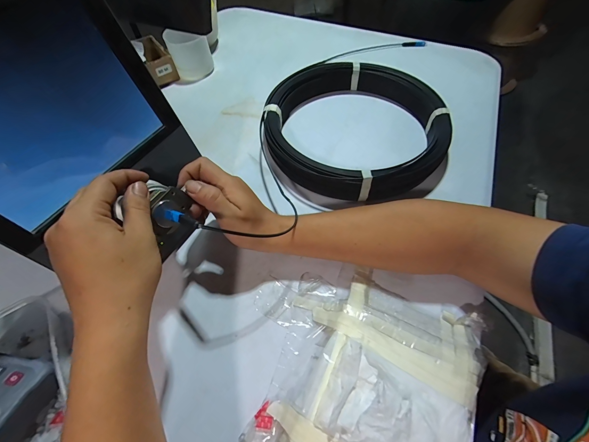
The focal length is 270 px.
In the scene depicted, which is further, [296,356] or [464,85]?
[464,85]

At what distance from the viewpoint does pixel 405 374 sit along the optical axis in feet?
0.827

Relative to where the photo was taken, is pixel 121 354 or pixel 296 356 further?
pixel 296 356

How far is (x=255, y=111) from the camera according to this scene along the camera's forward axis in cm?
51.2

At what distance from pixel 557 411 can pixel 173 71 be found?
2.453 ft

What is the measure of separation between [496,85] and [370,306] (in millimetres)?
514

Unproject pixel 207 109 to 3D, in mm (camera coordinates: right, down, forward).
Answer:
(-168, -218, 517)

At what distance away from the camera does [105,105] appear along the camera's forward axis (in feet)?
0.872

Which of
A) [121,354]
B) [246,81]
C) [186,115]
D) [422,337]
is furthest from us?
[246,81]

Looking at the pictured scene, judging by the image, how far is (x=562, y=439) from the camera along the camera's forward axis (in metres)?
0.225

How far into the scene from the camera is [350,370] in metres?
0.250

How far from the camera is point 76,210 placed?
0.659 ft

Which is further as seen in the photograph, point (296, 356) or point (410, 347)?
point (296, 356)

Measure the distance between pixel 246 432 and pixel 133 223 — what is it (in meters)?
0.221

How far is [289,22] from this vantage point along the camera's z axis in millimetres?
645

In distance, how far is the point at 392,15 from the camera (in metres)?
1.051

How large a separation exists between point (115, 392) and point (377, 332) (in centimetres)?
22.6

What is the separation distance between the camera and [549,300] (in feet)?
0.751

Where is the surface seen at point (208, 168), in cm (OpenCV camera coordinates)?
(-9.7, -5.9, 29.9)

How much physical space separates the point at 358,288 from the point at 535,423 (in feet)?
0.658

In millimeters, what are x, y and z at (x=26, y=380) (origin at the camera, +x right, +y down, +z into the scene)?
(-242, 144, 244)

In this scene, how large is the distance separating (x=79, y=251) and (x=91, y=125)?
14.3 cm

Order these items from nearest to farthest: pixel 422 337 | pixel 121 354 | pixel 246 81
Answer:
1. pixel 121 354
2. pixel 422 337
3. pixel 246 81
